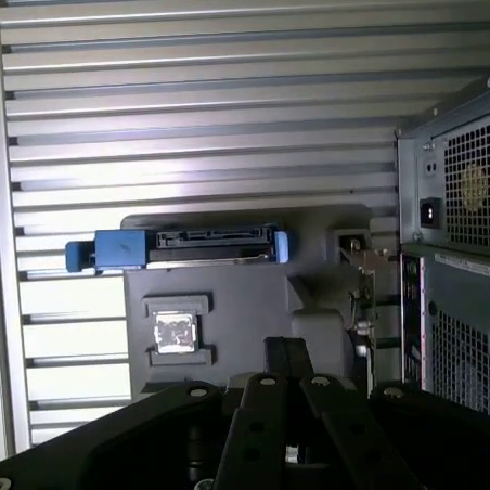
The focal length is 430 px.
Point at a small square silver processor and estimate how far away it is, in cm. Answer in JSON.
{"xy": [175, 326], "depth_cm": 36.3}
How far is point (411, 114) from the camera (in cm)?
37.5
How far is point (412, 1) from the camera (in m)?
0.371
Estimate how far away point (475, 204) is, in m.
0.273
